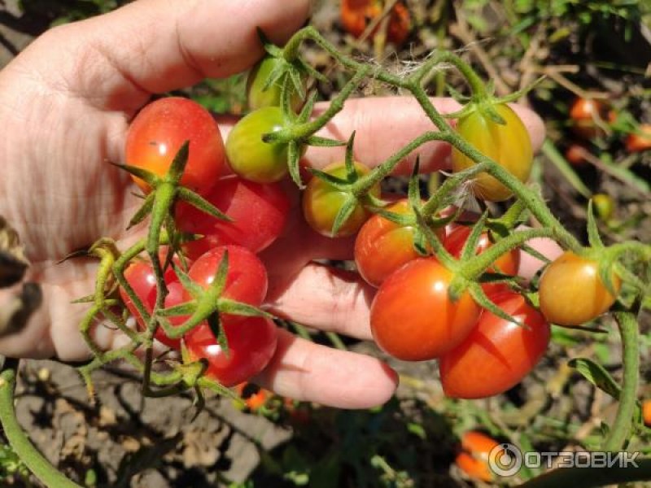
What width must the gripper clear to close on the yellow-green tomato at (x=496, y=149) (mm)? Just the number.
21
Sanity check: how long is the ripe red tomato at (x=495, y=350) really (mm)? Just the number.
33
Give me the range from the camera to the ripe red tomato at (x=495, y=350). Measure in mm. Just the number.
265
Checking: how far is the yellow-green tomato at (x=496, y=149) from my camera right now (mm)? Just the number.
273
